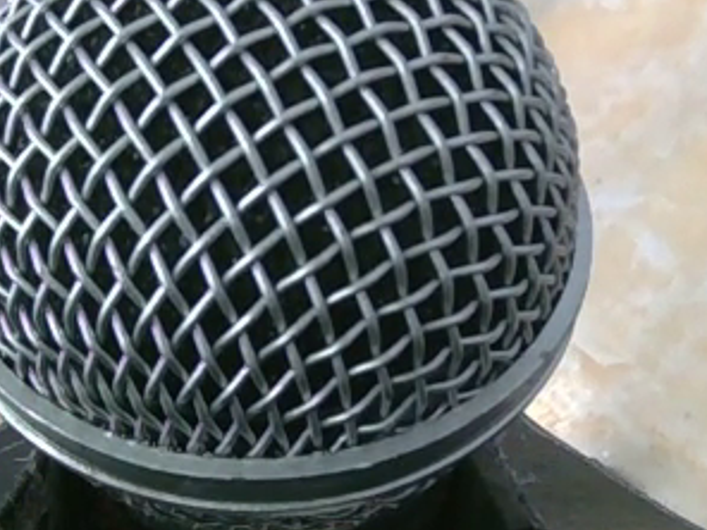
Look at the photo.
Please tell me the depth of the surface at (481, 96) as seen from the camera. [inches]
3.2 in.
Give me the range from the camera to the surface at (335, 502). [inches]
3.3 in.
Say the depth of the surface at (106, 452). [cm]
8.0 cm.
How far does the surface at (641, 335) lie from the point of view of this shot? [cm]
44.0 cm.
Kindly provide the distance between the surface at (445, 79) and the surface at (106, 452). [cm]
3.9 cm.
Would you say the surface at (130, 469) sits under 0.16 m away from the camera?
Yes.
